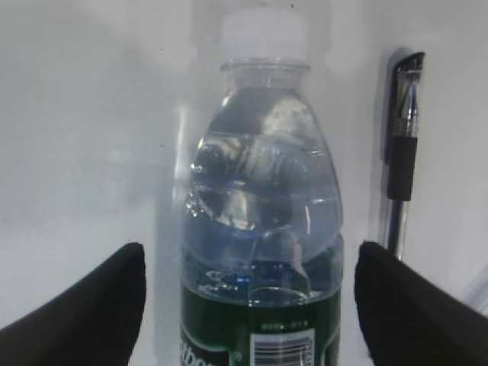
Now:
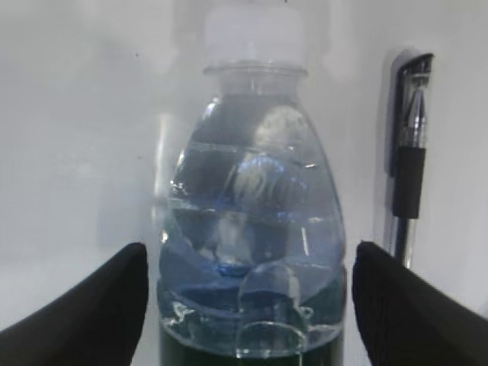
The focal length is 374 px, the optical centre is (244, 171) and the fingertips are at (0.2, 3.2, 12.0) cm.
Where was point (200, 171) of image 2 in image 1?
[216, 156]
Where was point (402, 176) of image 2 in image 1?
[396, 162]
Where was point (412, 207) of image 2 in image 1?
[405, 190]
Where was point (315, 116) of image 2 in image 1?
[317, 108]
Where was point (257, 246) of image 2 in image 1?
[266, 216]
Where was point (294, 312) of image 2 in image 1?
[297, 270]
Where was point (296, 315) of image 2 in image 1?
[299, 273]
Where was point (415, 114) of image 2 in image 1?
[408, 107]
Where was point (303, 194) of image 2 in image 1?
[304, 175]
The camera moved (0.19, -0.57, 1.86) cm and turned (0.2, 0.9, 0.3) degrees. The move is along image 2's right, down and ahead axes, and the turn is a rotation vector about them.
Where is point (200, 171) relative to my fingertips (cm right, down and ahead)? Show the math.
Same point in image 1: (216, 156)
Lens distortion: small
Without the rotation = (216, 156) rotated by (-0.2, -0.9, -0.3) degrees = (210, 157)
Parallax in y = 157 - 171 = -14 px
Pixels from centre = 157 - 171 = -14 px
Depth = (focal length * move down - pixels from centre * move ahead) / parallax = (374 * (-0.57) - (-14) * 1.86) / (-14) = (-213.18 - (-26.04)) / (-14) = -187.14 / (-14) = 13.4 cm
Right of the camera = (x - centre x) * depth / focal length = (200 - 244) * 13.4 / 374 = -1.6 cm
Down from the camera = (y - centre y) * depth / focal length = (171 - 171) * 13.4 / 374 = 0.0 cm
From the fingertips = (right, down, depth) - fingertips = (-1.6, 0.0, 13.4) - (0.2, 3.2, 12.0) = (-1.8, -3.2, 1.4) cm
Between the fingers? no
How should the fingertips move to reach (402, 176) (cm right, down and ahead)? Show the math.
Same point in image 1: (396, 162)
Lens distortion: small
Without the rotation = (396, 162) rotated by (-0.2, -0.9, -0.3) degrees = (389, 163)
Parallax in x = 389 - 402 = -13 px
Pixels from centre = 389 - 244 = 145 px
Depth = (focal length * move right - pixels from centre * move ahead) / parallax = (374 * 0.19 - 145 * 1.86) / (-13) = (71.06 - 269.7) / (-13) = -198.64 / (-13) = 15.3 cm
Right of the camera = (x - centre x) * depth / focal length = (402 - 244) * 15.3 / 374 = 6.5 cm
Down from the camera = (y - centre y) * depth / focal length = (176 - 171) * 15.3 / 374 = 0.2 cm
From the fingertips = (right, down, depth) - fingertips = (6.5, 0.2, 15.3) - (0.2, 3.2, 12.0) = (6.3, -3.0, 3.3) cm
Between the fingers? no
